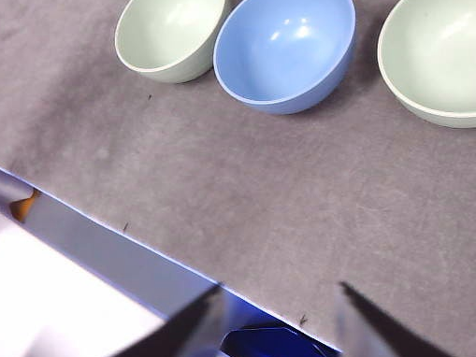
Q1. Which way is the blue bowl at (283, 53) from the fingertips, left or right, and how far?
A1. 0.3cm right, roughly.

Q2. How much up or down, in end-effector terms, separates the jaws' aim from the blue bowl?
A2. That's 6.7cm up, gripper frame.

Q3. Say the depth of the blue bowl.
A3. I'd estimate 43.4cm.

